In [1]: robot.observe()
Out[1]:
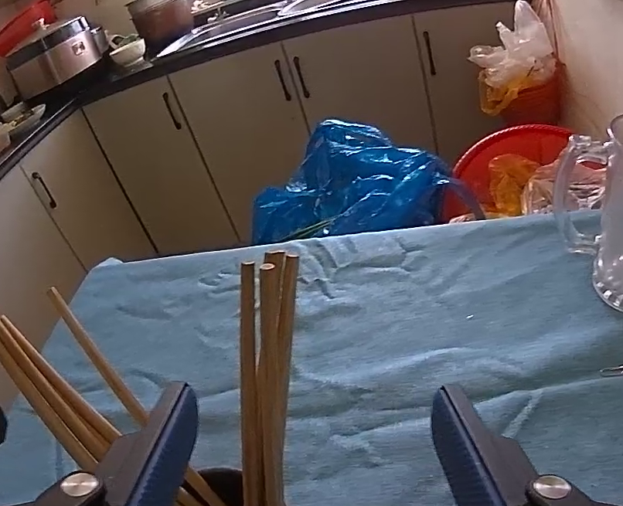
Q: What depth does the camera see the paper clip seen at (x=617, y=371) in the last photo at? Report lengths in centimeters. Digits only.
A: 29.9
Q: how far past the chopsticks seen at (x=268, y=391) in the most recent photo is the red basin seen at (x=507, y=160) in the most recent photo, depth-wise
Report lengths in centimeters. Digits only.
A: 62.0
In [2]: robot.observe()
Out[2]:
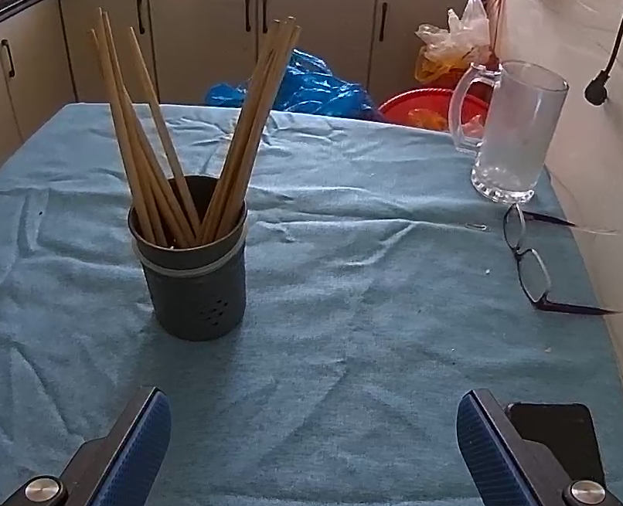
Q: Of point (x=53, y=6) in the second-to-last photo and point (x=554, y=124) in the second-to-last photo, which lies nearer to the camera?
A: point (x=554, y=124) in the second-to-last photo
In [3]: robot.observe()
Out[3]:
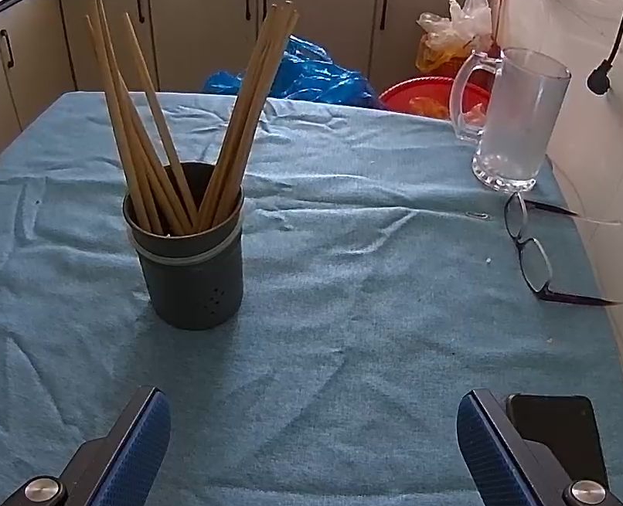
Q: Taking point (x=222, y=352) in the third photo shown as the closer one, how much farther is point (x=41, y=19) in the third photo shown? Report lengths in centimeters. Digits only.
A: 92.2
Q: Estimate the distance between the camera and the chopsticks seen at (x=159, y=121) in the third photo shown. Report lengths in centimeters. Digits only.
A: 31.3
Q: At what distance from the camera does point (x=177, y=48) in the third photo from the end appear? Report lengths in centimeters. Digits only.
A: 139.3
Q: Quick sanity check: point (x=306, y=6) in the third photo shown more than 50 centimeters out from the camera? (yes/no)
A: yes
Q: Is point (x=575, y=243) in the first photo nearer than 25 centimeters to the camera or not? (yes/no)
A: no
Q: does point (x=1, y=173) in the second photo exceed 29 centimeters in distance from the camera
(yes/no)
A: yes
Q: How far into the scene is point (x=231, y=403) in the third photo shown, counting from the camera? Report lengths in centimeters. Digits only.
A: 30.8
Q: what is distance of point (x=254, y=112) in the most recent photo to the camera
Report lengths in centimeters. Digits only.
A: 28.8
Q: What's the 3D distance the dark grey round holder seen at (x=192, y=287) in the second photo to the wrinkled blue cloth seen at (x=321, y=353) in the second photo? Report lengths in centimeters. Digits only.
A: 11.0
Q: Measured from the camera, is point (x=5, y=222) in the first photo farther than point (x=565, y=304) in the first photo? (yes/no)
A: yes
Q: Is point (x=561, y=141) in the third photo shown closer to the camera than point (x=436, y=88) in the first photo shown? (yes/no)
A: yes
